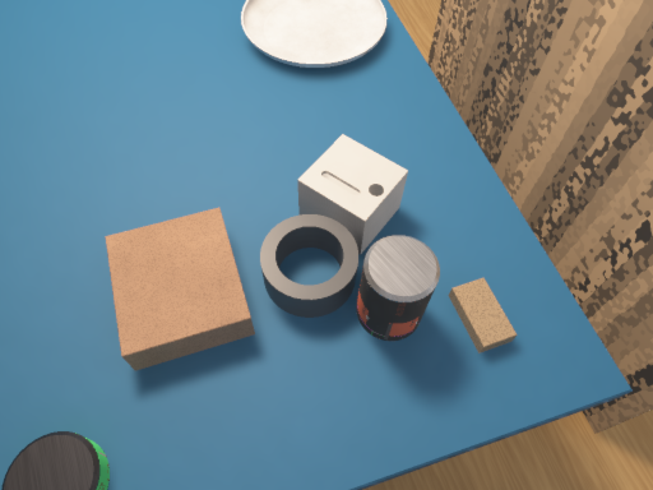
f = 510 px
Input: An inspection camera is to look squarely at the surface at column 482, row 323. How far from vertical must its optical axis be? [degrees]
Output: 0°
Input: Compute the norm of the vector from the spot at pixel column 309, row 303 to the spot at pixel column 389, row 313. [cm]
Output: 9.2cm
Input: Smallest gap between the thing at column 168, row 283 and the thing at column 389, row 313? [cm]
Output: 11.6cm
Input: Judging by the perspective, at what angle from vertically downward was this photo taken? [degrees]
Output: 31°
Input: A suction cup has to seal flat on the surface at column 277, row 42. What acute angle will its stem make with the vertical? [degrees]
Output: 2°
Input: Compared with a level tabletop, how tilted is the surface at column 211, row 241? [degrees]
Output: 0°
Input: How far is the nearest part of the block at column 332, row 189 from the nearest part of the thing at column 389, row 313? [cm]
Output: 4.4cm
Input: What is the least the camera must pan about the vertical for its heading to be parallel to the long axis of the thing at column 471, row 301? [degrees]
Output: 22°
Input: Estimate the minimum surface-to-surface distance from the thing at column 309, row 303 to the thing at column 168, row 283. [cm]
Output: 2.6cm
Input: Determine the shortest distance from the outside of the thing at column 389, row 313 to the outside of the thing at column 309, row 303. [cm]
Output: 1.0cm
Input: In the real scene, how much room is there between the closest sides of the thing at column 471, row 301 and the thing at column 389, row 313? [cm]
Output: 3.7cm
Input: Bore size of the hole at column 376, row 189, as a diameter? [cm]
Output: 1.8cm
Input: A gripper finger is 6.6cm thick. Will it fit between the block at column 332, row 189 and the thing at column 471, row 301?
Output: yes
